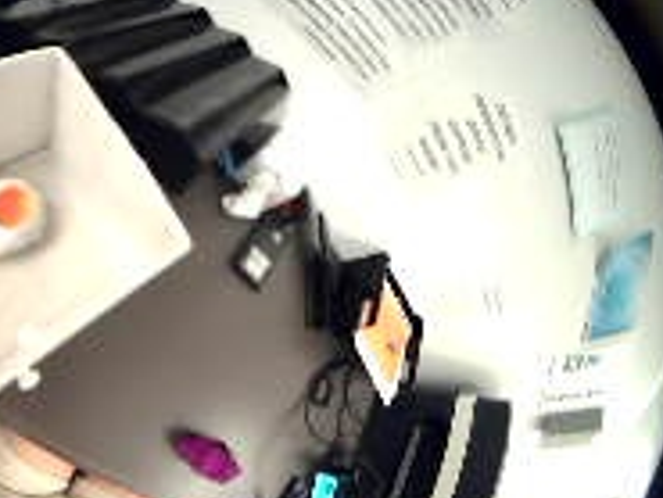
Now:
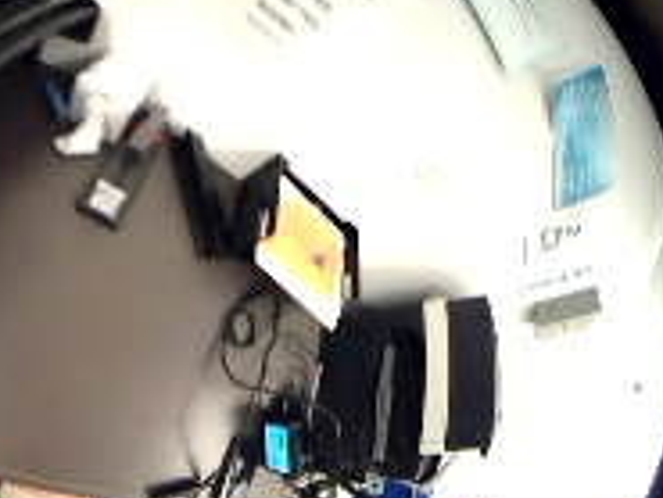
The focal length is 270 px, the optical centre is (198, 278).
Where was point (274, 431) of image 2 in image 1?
[324, 479]
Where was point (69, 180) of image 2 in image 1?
[228, 238]
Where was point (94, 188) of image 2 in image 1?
[248, 251]
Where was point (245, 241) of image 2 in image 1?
[345, 321]
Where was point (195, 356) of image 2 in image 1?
[282, 404]
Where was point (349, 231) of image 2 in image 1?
[416, 322]
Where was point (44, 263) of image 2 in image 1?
[201, 308]
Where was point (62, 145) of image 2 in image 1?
[227, 203]
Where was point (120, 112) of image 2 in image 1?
[283, 192]
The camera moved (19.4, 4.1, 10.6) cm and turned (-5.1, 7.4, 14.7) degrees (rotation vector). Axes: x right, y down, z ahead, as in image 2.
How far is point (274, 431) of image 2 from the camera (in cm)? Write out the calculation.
Same point in image 1: (324, 479)
Lens distortion: too large to triangulate
Estimated depth ~ 50.6 cm
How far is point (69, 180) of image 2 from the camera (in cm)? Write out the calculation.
Same point in image 1: (228, 238)
Lens distortion: too large to triangulate
Estimated depth ~ 44.6 cm
